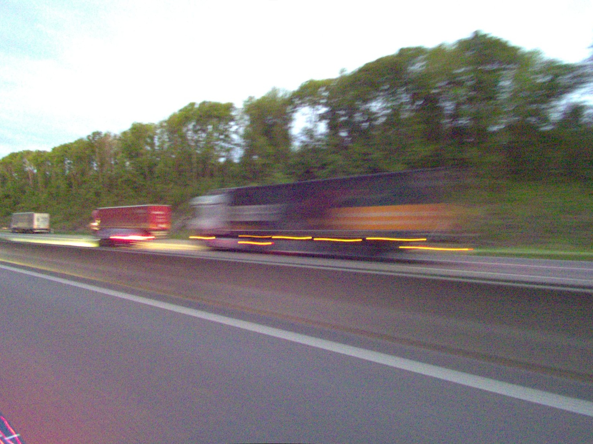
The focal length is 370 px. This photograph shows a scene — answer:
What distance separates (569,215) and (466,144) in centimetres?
2168

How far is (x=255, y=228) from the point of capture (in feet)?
71.6

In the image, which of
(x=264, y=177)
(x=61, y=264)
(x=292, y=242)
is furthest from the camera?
(x=264, y=177)

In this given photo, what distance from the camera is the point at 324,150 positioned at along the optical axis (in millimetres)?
65201

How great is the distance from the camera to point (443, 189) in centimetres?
1549

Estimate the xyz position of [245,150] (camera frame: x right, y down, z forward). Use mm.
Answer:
(-10239, -13992, 74070)

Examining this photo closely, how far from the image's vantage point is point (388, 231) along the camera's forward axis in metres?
16.9

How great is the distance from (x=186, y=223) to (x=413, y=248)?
2223 inches

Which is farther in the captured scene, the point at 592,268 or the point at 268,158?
the point at 268,158

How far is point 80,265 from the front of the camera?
10809 mm

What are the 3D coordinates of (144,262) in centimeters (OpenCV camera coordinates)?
(-361, 94, 858)

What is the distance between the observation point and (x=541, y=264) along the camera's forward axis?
1611 cm

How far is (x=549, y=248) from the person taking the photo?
22344 mm

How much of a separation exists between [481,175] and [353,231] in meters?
5.88

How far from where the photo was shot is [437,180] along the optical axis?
1560 centimetres

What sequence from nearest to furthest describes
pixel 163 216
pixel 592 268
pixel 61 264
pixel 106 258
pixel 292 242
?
pixel 106 258 → pixel 61 264 → pixel 592 268 → pixel 292 242 → pixel 163 216

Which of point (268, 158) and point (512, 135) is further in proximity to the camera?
point (268, 158)

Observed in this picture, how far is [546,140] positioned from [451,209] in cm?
5109

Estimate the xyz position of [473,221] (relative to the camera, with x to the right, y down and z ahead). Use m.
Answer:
(6.86, 0.00, 14.80)

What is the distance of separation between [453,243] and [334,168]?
4611 centimetres

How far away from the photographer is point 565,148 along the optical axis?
48.9m

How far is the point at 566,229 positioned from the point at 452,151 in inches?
771

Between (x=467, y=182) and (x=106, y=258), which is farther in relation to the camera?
(x=467, y=182)
